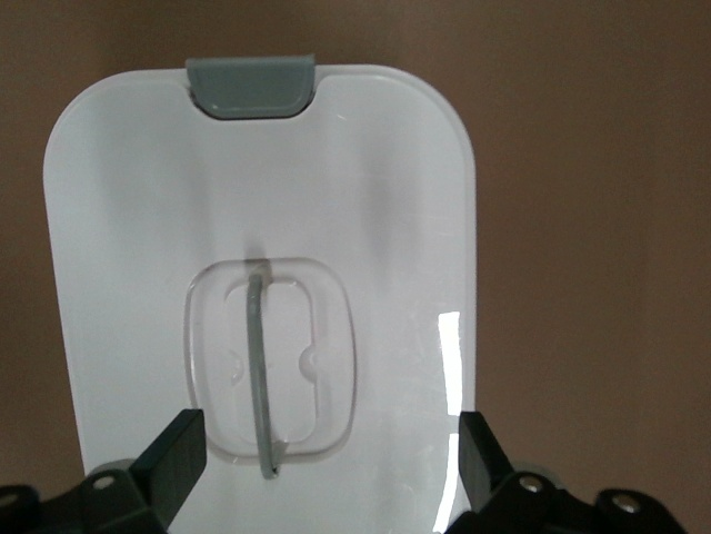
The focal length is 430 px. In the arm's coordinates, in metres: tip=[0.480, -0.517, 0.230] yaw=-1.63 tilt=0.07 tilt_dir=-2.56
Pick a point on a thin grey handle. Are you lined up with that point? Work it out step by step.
Thin grey handle: at (258, 368)
Spot straight below the gripper: (334, 356)
Error right in the image ≈ -0.044 m
Error up in the image ≈ -0.005 m
Image right, in the arm's axes = (cos(yaw), sin(yaw)) = (cos(-1.63), sin(-1.63)) = (-0.059, -0.998)
Image up, in the arm's axes = (-sin(yaw), cos(yaw)) = (0.998, -0.059)
Move = error right × image right + error up × image up = -0.044 × (-0.059, -0.998) + (-0.005) × (0.998, -0.059) = (-0.002, 0.044) m
Goal = tip + move = (0.480, -0.517) + (-0.002, 0.044) = (0.478, -0.473) m
Distance to move = √((-0.002)² + 0.044²) = 0.044 m
Lined up (within 0.02 m)? 0.044 ≥ 0.02, so no
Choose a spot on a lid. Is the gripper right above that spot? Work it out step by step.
Lid: at (367, 167)
Spot straight below the gripper: (334, 356)
Error right in the image ≈ 0.020 m
Error up in the image ≈ 0.106 m
Image right, in the arm's axes = (cos(yaw), sin(yaw)) = (cos(-1.63), sin(-1.63)) = (-0.059, -0.998)
Image up, in the arm's axes = (-sin(yaw), cos(yaw)) = (0.998, -0.059)
Move = error right × image right + error up × image up = 0.020 × (-0.059, -0.998) + 0.106 × (0.998, -0.059) = (0.105, -0.026) m
Goal = tip + move = (0.480, -0.517) + (0.105, -0.026) = (0.585, -0.543) m
Distance to move = √(0.105² + (-0.026)²) = 0.108 m
Lined up (within 0.02 m)? 0.108 ≥ 0.02, so no
